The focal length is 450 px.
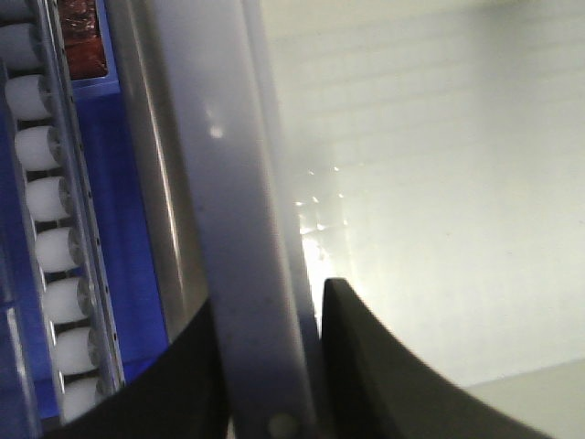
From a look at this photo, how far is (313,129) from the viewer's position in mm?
292

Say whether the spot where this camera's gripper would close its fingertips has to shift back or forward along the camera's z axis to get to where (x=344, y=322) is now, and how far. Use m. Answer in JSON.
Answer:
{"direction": "back", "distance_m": 0.026}

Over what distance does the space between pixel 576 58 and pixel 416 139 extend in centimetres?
12.7

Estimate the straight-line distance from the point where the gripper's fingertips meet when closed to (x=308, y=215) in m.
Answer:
0.17

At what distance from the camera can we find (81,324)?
29.8cm

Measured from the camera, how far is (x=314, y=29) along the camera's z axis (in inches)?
11.42

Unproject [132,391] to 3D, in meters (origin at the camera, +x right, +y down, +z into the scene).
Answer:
(-0.023, 0.030, 0.071)

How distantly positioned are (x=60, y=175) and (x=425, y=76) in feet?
0.82

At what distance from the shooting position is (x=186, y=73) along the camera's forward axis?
0.234 feet

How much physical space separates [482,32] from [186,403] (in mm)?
318

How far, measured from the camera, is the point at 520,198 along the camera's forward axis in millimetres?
309

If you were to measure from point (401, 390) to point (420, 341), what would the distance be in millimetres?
253

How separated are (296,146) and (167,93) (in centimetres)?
9.0

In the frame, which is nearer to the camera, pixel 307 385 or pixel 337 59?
pixel 307 385

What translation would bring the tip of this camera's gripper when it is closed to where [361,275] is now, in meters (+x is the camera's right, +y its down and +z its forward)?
(0.052, 0.020, 0.176)

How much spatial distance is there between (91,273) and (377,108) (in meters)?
0.22

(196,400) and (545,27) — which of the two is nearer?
(196,400)

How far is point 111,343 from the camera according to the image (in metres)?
0.31

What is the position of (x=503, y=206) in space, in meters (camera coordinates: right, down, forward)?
(0.150, 0.004, 0.308)

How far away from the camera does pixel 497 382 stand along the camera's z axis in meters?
0.31

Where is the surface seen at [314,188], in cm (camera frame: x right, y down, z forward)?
(2.2, -0.7, 29.3)

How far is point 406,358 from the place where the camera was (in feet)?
0.27

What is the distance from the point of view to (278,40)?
284mm

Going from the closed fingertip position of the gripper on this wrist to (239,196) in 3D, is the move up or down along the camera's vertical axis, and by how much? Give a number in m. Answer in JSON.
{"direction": "up", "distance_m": 0.031}

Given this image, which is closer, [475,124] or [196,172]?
[196,172]
